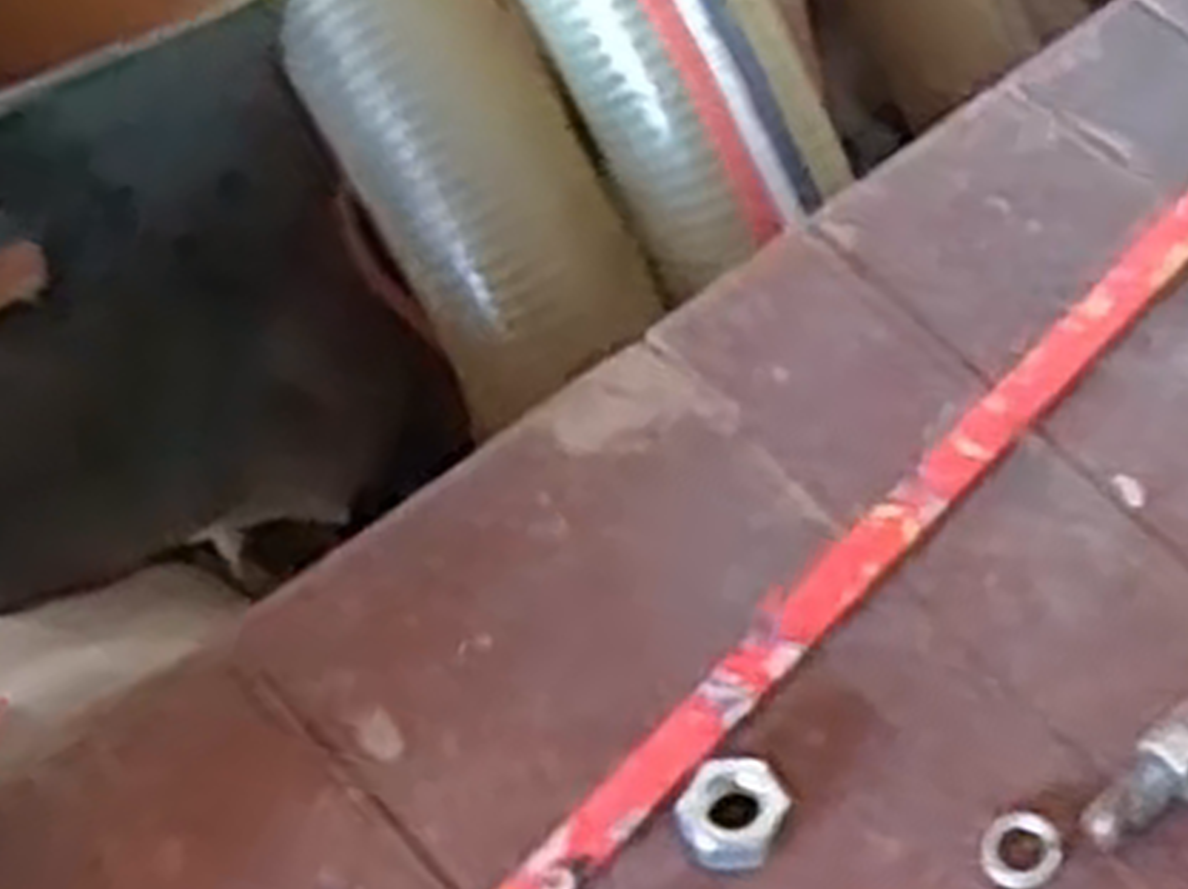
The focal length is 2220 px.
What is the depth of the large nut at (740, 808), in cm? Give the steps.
Endpoints: (673, 813), (791, 813)
Physical size: about 2.9 cm
Size in the image = 791 - 673 = 118 px
Depth = focal length * physical size / size in the image = 2220 * 2.9 / 118 = 54.6 cm
